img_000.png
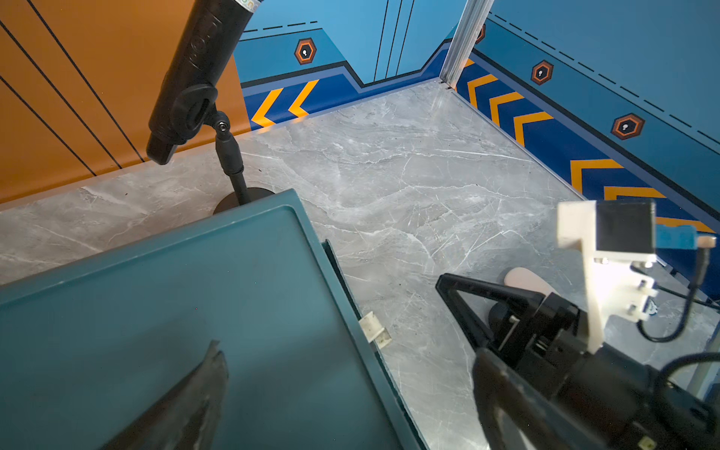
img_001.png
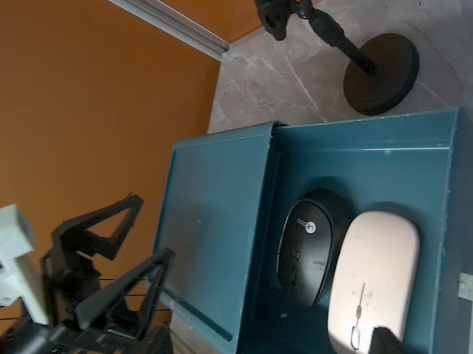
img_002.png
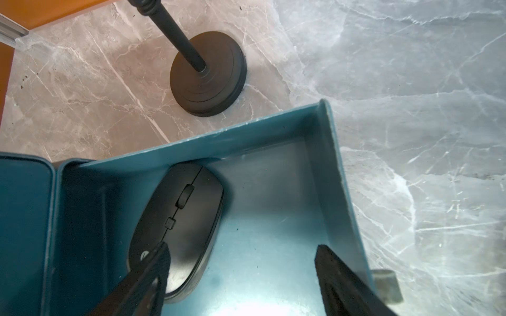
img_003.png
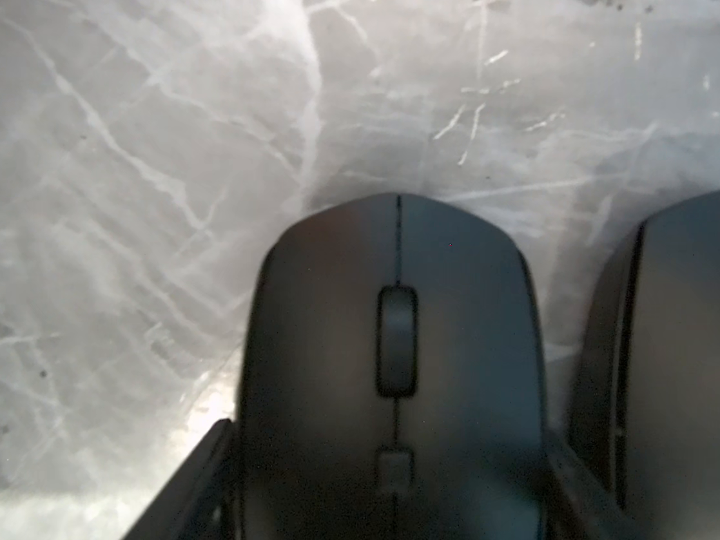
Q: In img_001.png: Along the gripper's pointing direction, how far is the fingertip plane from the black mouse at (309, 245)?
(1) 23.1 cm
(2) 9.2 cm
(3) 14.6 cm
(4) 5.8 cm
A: 3
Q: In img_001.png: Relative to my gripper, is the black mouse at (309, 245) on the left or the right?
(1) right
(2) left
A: 1
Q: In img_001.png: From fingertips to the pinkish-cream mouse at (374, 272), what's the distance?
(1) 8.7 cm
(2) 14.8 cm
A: 2
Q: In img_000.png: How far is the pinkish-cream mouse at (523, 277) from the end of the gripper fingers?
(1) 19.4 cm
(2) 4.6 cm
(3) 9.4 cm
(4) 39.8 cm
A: 4
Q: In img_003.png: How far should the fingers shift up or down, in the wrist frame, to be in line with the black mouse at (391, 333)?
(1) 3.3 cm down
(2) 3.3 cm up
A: 2
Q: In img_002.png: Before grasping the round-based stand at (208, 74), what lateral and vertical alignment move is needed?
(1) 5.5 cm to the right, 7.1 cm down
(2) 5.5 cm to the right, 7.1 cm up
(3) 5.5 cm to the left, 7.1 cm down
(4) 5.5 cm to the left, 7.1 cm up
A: 4
